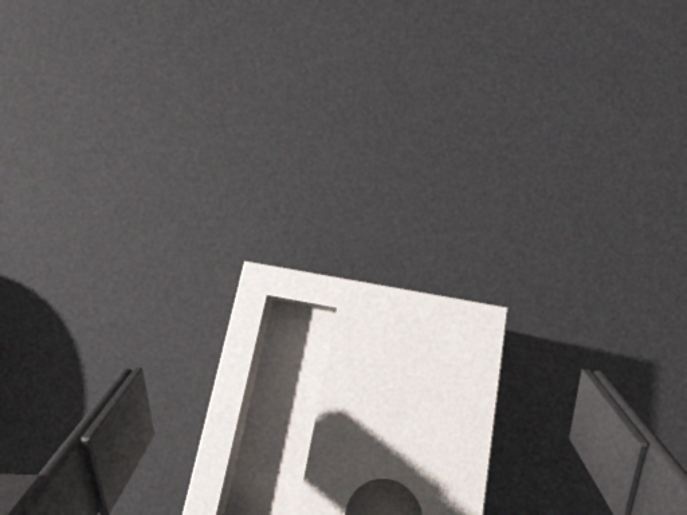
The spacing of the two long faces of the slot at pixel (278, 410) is 0.9 inches.
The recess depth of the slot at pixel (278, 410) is 0.4 inches.
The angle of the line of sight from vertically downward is 14 deg.
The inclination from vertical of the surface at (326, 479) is 90 deg.
